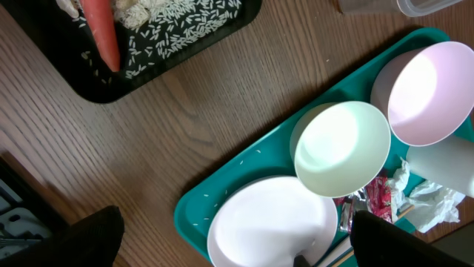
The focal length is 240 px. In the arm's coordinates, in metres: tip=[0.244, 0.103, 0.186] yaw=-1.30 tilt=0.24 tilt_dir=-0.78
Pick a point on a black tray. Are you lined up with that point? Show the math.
Black tray: at (61, 40)
Going straight down, the gripper lands at: (202, 107)
Offset right in the image: about -0.127 m
Offset up in the image: about 0.070 m
Image right, in the arm's axes = (cos(yaw), sin(yaw)) = (cos(-1.30), sin(-1.30)) = (0.267, -0.964)
Image up, in the arm's axes = (-sin(yaw), cos(yaw)) = (0.964, 0.267)
Move = offset right * image right + offset up * image up = -0.127 * (0.267, -0.964) + 0.070 * (0.964, 0.267) = (0.034, 0.141) m
New position = tip + move = (0.244, 0.103) + (0.034, 0.141) = (0.278, 0.244) m
Distance to move = sqrt(0.034^2 + 0.141^2) = 0.145 m
Lined up (within 0.02 m)? 0.145 >= 0.02, so no
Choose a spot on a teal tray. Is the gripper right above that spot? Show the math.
Teal tray: at (264, 160)
Going straight down, the gripper lands at: (202, 107)
Offset right in the image: about 0.076 m
Offset up in the image: about -0.071 m
Image right, in the arm's axes = (cos(yaw), sin(yaw)) = (cos(-1.30), sin(-1.30)) = (0.267, -0.964)
Image up, in the arm's axes = (-sin(yaw), cos(yaw)) = (0.964, 0.267)
Move = offset right * image right + offset up * image up = 0.076 * (0.267, -0.964) + (-0.071) * (0.964, 0.267) = (-0.048, -0.092) m
New position = tip + move = (0.244, 0.103) + (-0.048, -0.092) = (0.196, 0.011) m
Distance to move = sqrt((-0.048)^2 + (-0.092)^2) = 0.104 m
Lined up (within 0.02 m)? 0.104 >= 0.02, so no
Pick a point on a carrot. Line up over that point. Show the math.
Carrot: at (107, 40)
Going straight down, the gripper lands at: (202, 107)
Offset right in the image: about -0.083 m
Offset up in the image: about 0.070 m
Image right, in the arm's axes = (cos(yaw), sin(yaw)) = (cos(-1.30), sin(-1.30)) = (0.267, -0.964)
Image up, in the arm's axes = (-sin(yaw), cos(yaw)) = (0.964, 0.267)
Move = offset right * image right + offset up * image up = -0.083 * (0.267, -0.964) + 0.070 * (0.964, 0.267) = (0.045, 0.099) m
New position = tip + move = (0.244, 0.103) + (0.045, 0.099) = (0.289, 0.202) m
Distance to move = sqrt(0.045^2 + 0.099^2) = 0.109 m
Lined up already (within 0.02 m)? 0.109 >= 0.02, so no
